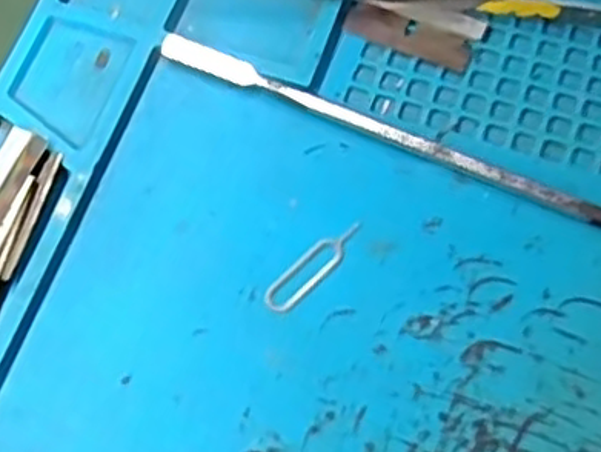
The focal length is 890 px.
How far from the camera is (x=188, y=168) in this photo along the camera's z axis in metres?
0.245

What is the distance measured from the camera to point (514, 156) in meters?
0.246

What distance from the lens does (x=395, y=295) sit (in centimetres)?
23.2

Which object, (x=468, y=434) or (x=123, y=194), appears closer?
(x=468, y=434)

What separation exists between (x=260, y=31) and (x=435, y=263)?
0.088m

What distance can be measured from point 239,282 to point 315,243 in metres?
0.023

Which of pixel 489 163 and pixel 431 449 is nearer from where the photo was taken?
pixel 431 449

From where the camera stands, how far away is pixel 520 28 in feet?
0.860

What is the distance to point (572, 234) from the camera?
0.780 ft

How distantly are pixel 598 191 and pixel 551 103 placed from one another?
29 mm

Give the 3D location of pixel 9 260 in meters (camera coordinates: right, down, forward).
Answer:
(-0.077, 0.009, 0.230)

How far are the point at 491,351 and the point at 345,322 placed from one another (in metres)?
0.037

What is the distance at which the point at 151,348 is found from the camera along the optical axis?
0.226m

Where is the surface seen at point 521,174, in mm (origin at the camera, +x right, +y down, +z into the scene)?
(59, -14, 240)

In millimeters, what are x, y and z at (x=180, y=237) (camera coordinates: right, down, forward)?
(-32, 3, 238)

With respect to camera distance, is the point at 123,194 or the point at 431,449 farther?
the point at 123,194

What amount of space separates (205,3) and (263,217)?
0.074 metres

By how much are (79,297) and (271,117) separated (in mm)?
73

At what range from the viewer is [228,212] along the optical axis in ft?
0.791

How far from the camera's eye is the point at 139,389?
0.222m

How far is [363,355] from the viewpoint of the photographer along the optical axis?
22.6 centimetres
